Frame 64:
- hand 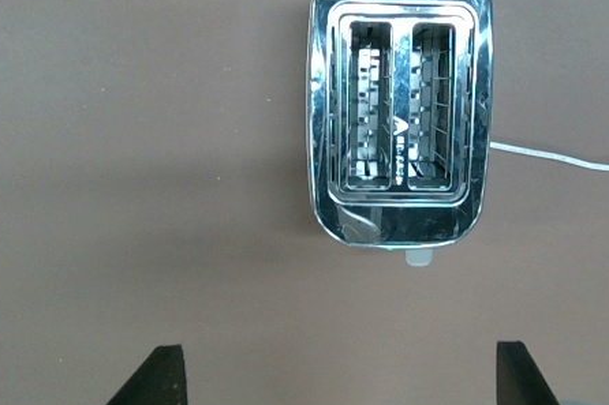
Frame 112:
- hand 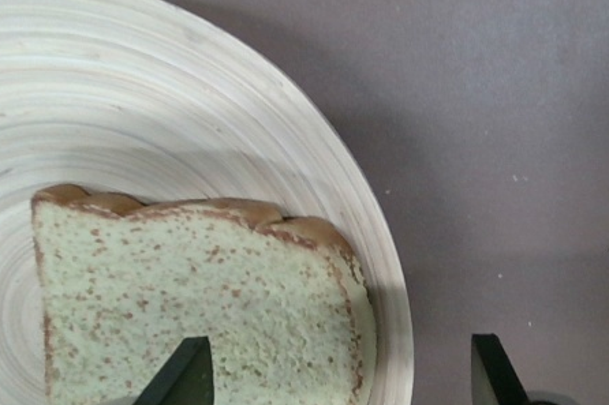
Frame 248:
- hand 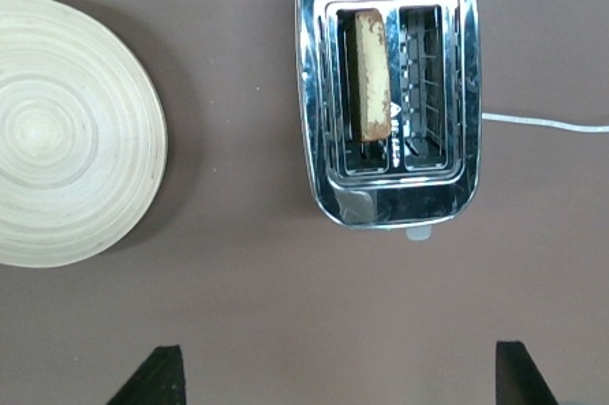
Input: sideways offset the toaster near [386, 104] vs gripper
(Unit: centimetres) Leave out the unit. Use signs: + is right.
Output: +2.2
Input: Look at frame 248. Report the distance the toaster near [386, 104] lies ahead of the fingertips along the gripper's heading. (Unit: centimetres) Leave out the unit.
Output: 25.2
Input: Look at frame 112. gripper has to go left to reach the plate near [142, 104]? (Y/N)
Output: Y
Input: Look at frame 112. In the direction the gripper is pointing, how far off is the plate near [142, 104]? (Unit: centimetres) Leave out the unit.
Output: 6.3
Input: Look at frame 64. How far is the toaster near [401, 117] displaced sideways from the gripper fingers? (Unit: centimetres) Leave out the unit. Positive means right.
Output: +3.4
